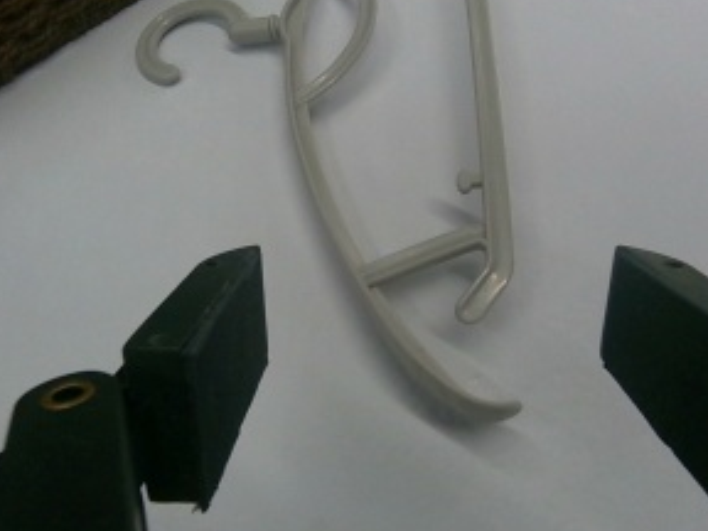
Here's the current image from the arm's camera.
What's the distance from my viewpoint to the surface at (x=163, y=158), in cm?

26.4

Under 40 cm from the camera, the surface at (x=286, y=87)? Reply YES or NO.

YES

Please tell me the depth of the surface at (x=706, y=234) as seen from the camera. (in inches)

8.3

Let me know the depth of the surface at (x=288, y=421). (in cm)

19.7

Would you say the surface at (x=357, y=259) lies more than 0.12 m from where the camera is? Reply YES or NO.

YES

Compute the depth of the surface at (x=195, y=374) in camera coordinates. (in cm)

7.0

